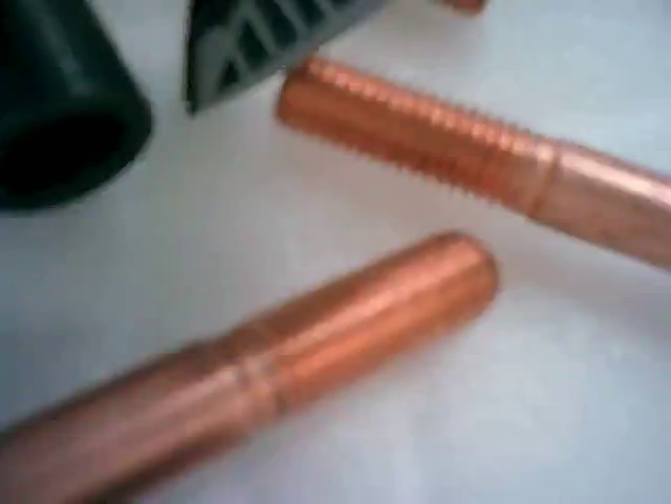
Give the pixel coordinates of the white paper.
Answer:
[546, 419]

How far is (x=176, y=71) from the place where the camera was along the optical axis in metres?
0.10

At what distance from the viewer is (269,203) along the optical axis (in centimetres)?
11.5
